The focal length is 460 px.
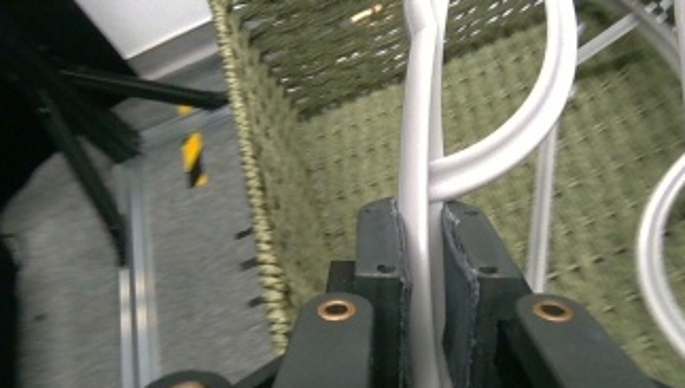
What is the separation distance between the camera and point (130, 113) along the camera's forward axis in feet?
4.426

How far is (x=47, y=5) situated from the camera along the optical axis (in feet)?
3.396

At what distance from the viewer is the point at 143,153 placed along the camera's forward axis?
1.316 meters

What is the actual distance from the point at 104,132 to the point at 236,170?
350mm

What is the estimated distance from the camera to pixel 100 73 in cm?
118.0

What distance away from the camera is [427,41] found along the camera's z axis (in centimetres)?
10.5

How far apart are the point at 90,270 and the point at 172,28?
69.6 centimetres

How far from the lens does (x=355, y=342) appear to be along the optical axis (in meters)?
0.064

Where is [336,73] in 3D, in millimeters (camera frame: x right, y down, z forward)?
(-4, -84, 325)

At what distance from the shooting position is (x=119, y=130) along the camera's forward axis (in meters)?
1.259

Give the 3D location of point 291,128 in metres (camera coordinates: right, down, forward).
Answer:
(-0.033, -0.044, 0.312)

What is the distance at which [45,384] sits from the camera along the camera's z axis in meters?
1.033

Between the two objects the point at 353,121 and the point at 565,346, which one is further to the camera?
the point at 353,121

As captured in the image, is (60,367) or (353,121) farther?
(60,367)

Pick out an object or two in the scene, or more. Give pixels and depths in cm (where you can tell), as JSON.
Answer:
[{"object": "metal rail", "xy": [128, 297], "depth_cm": 108.7}, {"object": "white hanger", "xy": [420, 221]}]

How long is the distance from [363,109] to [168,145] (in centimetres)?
108.9

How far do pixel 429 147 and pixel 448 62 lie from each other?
0.258 m

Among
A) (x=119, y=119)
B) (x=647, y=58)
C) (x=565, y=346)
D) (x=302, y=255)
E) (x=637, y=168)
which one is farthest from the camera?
(x=119, y=119)
